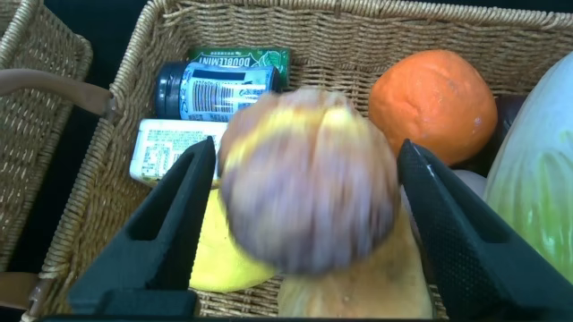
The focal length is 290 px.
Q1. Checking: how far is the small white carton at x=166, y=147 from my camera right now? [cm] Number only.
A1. 18.2

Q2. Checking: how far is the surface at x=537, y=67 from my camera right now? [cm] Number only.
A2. 21.5

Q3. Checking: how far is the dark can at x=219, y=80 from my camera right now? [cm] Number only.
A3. 19.2

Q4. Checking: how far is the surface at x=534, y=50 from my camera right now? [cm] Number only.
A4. 20.2

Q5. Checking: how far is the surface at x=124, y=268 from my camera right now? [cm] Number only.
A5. 6.9

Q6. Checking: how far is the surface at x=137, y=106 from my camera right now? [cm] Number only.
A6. 18.7

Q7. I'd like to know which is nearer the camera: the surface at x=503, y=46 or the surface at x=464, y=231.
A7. surface at x=464, y=231

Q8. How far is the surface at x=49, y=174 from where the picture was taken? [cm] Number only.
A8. 23.1

